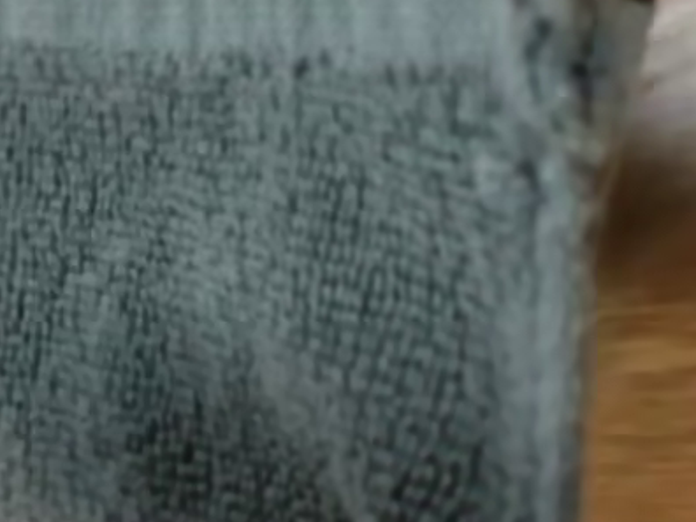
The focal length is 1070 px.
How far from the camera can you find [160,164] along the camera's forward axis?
142 millimetres

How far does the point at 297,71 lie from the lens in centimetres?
12.8

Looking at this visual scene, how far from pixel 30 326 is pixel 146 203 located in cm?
2.7

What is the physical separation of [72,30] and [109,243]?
0.029 metres

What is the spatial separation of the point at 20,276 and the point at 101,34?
0.036 m

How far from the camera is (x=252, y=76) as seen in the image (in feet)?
0.436

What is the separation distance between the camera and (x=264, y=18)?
13.1 centimetres

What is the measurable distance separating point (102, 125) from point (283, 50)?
0.030m

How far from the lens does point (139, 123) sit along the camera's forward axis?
0.143 m

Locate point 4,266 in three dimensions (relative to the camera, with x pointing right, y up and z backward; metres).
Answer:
(-0.049, -0.001, -0.155)

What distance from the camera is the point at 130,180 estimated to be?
145 mm

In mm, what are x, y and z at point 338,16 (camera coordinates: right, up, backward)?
(-1, 28, -125)

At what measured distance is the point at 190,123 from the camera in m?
0.139

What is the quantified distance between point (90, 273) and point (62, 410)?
21 millimetres

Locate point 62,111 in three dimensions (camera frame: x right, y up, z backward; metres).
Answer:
(-0.038, 0.020, -0.148)

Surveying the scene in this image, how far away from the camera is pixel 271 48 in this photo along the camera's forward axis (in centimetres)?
13.0

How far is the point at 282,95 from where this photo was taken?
13.0cm
